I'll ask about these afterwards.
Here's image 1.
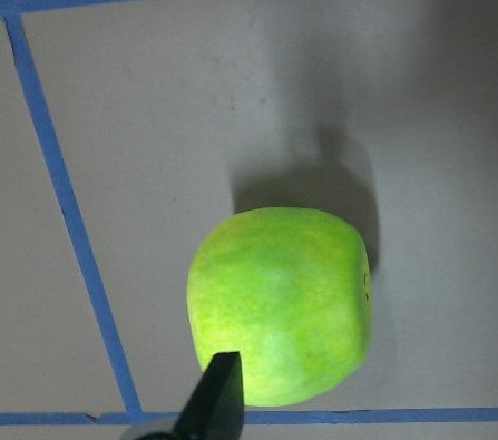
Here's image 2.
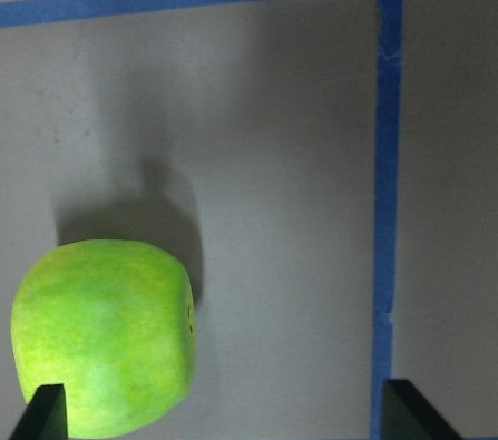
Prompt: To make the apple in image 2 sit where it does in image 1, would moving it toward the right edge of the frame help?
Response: Yes.

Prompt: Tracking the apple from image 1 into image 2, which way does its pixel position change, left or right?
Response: Left.

